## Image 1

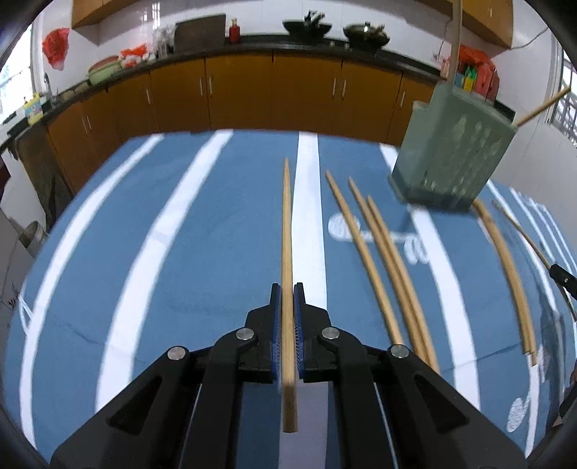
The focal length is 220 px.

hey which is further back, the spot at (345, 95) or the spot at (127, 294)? spot at (345, 95)
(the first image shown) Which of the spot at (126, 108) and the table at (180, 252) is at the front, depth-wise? table at (180, 252)
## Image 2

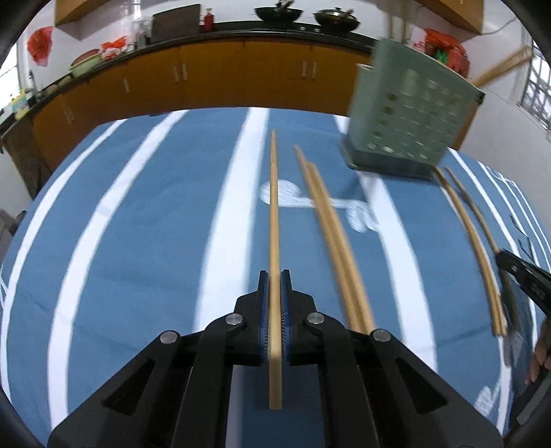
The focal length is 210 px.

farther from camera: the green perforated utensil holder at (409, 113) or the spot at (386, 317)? green perforated utensil holder at (409, 113)
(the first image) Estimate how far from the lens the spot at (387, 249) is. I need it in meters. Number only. 0.182
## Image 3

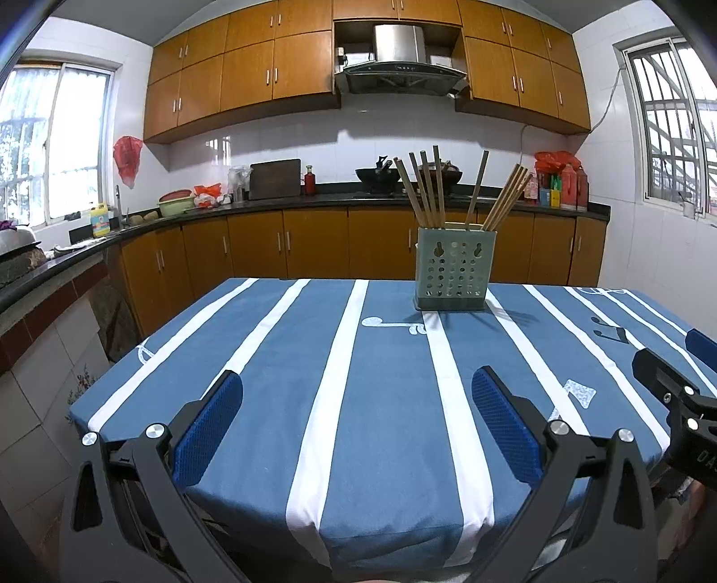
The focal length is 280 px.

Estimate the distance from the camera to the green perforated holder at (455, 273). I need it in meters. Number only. 0.439
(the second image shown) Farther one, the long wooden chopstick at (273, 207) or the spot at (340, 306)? long wooden chopstick at (273, 207)
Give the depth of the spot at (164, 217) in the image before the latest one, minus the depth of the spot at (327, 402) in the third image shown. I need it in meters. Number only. -0.112
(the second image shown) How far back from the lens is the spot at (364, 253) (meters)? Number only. 0.147
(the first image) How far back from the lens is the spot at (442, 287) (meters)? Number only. 0.160
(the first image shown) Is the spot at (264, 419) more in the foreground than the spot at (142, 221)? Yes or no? Yes
